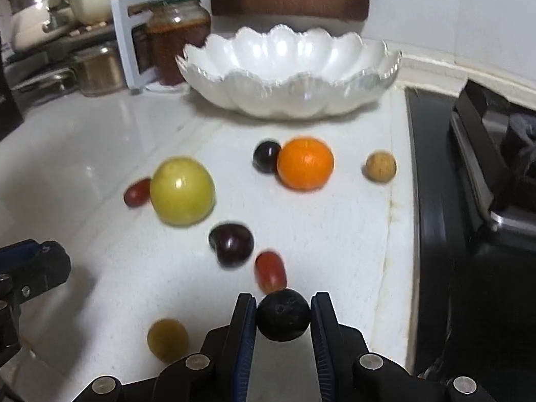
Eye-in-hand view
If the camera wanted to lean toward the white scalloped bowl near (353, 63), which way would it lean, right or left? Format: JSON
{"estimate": "right"}
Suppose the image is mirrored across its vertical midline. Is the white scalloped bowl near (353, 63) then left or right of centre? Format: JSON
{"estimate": "left"}
